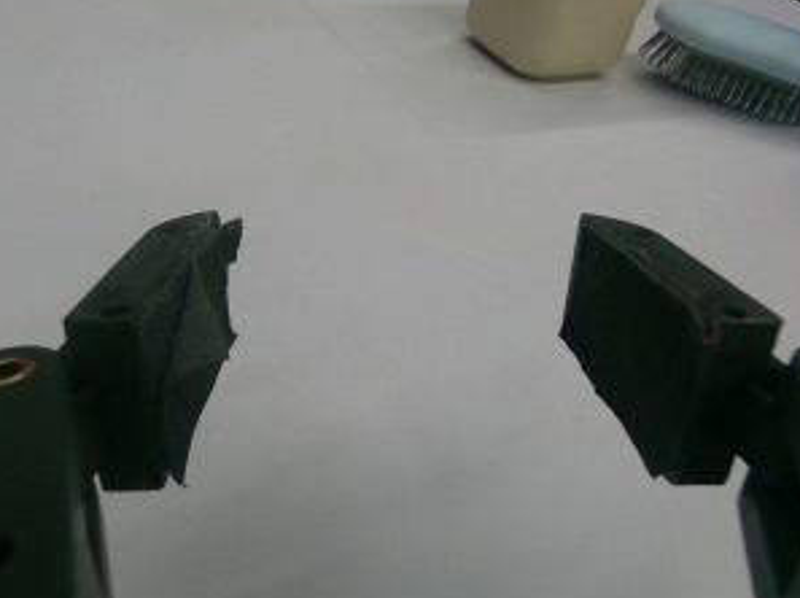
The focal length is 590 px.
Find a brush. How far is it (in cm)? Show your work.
Location: (728, 55)
Endpoints: (744, 107), (777, 22)
Size in pixels = sqrt((777 - 744)^2 + (107 - 22)^2) = 91 px
Actual size ≈ 5.0 cm
Distance = focal length * actual size / size in pixels = 590 * 5.0 / 91 = 32.4 cm
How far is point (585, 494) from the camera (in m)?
0.153
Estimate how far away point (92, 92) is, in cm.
26.1
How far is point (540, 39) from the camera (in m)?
0.323
